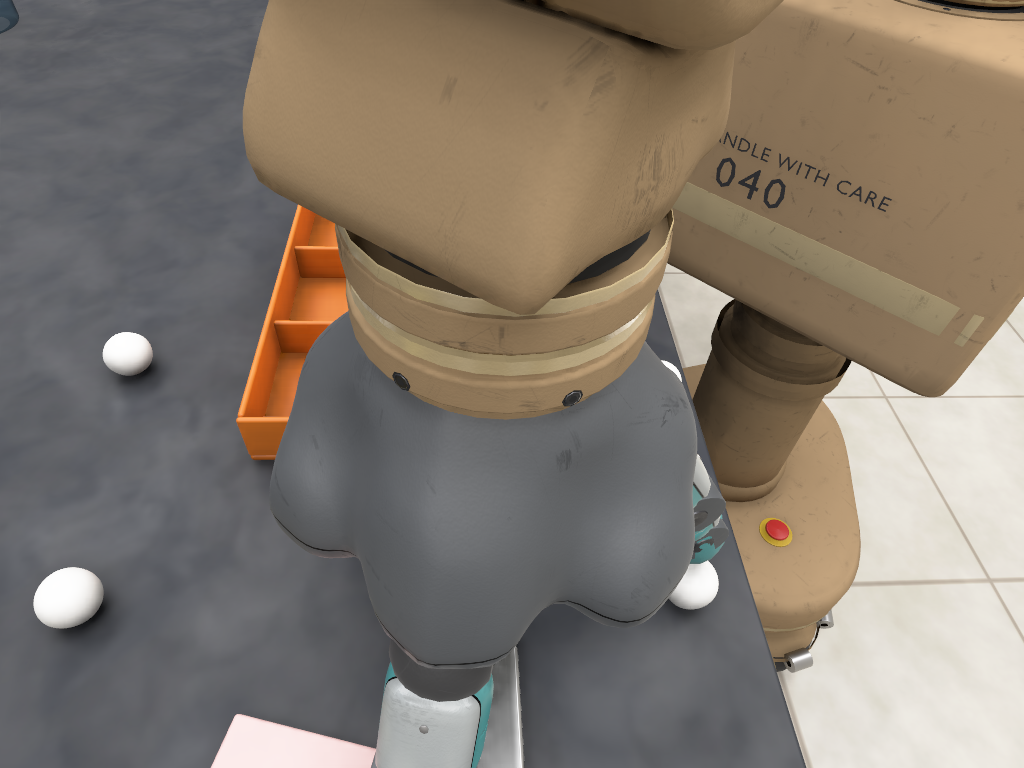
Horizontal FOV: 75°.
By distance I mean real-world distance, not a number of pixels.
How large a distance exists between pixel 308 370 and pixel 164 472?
196mm

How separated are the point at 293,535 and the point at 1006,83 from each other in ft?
1.782

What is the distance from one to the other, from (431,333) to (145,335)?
12.61 inches

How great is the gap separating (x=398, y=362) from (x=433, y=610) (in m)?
0.049

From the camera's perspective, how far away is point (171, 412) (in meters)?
0.330

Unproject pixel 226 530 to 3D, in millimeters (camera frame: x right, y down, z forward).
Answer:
(-123, 63, 289)

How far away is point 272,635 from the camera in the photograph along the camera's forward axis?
25.9 cm

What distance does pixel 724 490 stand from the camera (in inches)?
39.39

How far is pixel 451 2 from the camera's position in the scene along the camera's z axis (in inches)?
3.06

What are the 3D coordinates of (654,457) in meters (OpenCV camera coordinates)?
(0.030, 0.015, 0.139)

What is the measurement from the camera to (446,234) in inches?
3.31

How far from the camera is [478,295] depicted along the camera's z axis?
88mm

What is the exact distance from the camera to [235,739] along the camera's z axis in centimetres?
23.2

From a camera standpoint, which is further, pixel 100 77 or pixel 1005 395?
pixel 1005 395

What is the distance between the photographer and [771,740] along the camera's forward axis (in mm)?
244

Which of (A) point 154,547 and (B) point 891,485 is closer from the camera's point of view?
(A) point 154,547

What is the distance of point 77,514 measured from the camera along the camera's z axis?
0.290m

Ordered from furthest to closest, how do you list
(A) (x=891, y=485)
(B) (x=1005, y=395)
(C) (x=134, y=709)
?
(B) (x=1005, y=395)
(A) (x=891, y=485)
(C) (x=134, y=709)

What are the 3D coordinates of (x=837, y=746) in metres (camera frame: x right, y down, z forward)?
(0.501, 0.558, 1.035)

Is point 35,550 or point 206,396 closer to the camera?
point 35,550

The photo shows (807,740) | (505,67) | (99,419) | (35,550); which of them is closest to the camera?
(505,67)

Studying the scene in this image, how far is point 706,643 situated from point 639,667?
3.0 centimetres

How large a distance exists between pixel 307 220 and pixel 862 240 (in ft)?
1.498
